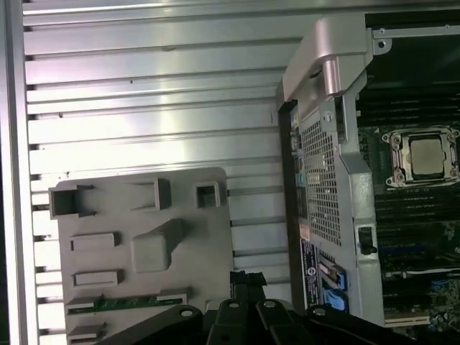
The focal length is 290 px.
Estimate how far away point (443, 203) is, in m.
0.357
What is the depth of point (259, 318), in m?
0.111
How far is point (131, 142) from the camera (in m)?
0.371
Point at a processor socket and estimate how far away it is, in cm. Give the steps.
Position in the image: (424, 152)
Edge pixels: (420, 128), (423, 185)
Size in the image = √((423 - 420)² + (185 - 128)²) = 57 px
Real size ≈ 7.2 cm
Depth = focal length · real size / size in the image = 290 · 7.2 / 57 = 36.6 cm
